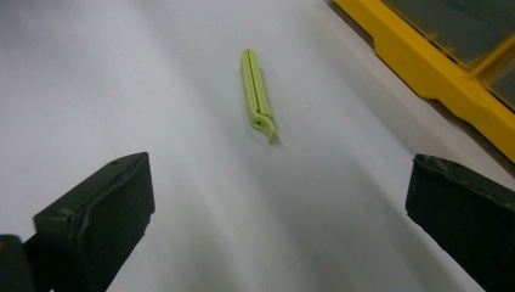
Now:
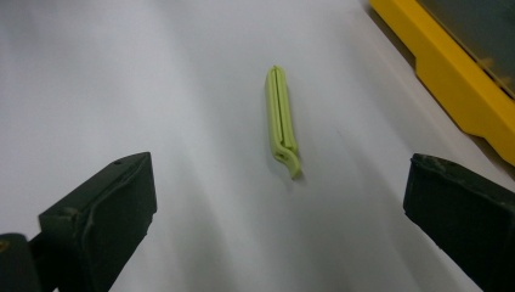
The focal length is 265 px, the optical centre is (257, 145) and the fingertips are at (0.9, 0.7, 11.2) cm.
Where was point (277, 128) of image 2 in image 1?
[252, 99]
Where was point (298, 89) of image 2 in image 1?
[270, 70]
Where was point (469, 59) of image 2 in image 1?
[418, 34]
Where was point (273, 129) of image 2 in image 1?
[249, 101]
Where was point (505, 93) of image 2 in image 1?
[451, 59]
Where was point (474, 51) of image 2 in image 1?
[421, 28]
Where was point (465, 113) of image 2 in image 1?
[420, 80]
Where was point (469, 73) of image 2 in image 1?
[419, 46]
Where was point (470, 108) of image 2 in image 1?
[423, 75]
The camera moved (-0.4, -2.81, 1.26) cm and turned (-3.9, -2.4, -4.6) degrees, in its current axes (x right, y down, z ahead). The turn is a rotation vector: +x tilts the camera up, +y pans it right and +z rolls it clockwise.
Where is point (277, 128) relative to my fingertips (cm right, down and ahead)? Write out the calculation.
Match in image 1: (252, 99)
Lens distortion: small
With the camera's turn undone = (252, 99) rotated by (3.9, 2.4, 4.6) degrees = (268, 80)
Parallax in y = 80 − 128 = -48 px
Pixels from centre = 80 − 145 = -65 px
Depth = (focal length × move down − pixels from centre × move ahead) / parallax = (265 × (-2.81) − (-65) × 1.26) / (-48) = (-744.65 − (-81.9)) / (-48) = -662.75 / (-48) = 13.8 cm
Right of the camera = (x − centre x) × depth / focal length = (277 − 257) × 13.8 / 265 = 1.0 cm
Down from the camera = (y − centre y) × depth / focal length = (128 − 145) × 13.8 / 265 = -0.9 cm
From the fingertips = (right, down, depth) − fingertips = (1.0, -0.9, 13.8) − (0.9, 0.7, 11.2) = (0.1, -1.6, 2.6) cm
Between the fingers? no
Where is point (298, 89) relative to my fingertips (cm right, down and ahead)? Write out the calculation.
Match in image 1: (270, 70)
Lens distortion: small
With the camera's turn undone = (270, 70) rotated by (3.9, 2.4, 4.6) degrees = (288, 52)
Parallax in y = 52 − 89 = -37 px
Pixels from centre = 52 − 145 = -93 px
Depth = (focal length × move down − pixels from centre × move ahead) / parallax = (265 × (-2.81) − (-93) × 1.26) / (-37) = (-744.65 − (-117.18)) / (-37) = -627.47 / (-37) = 17.0 cm
Right of the camera = (x − centre x) × depth / focal length = (298 − 257) × 17.0 / 265 = 2.6 cm
Down from the camera = (y − centre y) × depth / focal length = (89 − 145) × 17.0 / 265 = -3.6 cm
From the fingertips = (right, down, depth) − fingertips = (2.6, -3.6, 17.0) − (0.9, 0.7, 11.2) = (1.7, -4.3, 5.8) cm
Between the fingers? no
